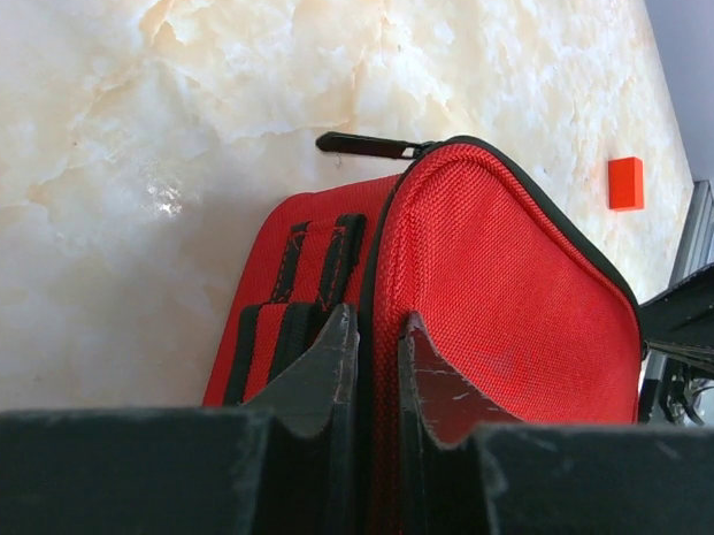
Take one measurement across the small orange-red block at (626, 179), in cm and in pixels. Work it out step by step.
Physical span ≈ 5.2 cm
Endpoints: (626, 158), (626, 209)
Apparent span = 209 - 158 = 51 px
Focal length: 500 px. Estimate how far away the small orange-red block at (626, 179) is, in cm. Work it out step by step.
Depth = focal length · physical span / apparent span = 500 · 5.2 / 51 = 51.0 cm
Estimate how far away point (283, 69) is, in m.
0.228
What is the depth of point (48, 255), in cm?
16.0
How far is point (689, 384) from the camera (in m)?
0.626
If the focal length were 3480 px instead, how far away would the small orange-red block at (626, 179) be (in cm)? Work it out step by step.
Depth = focal length · physical span / apparent span = 3480 · 5.2 / 51 = 354.8 cm
